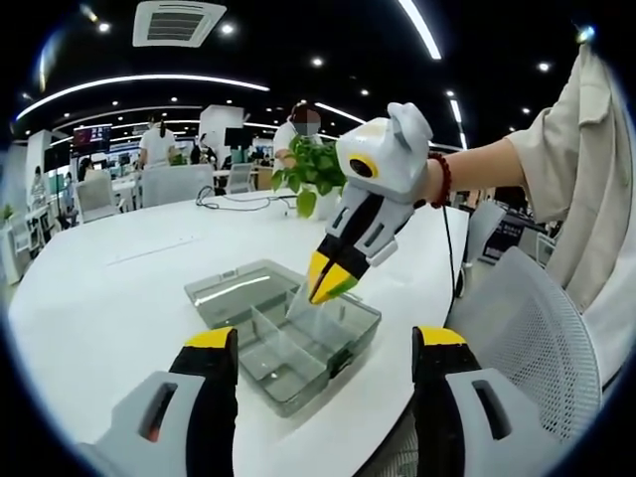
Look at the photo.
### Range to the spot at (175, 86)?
288.6 centimetres

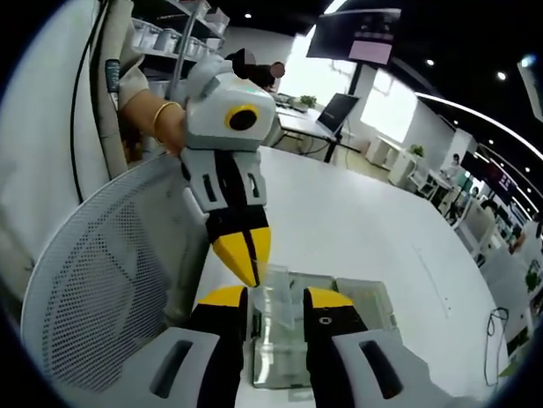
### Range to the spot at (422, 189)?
255.2 centimetres

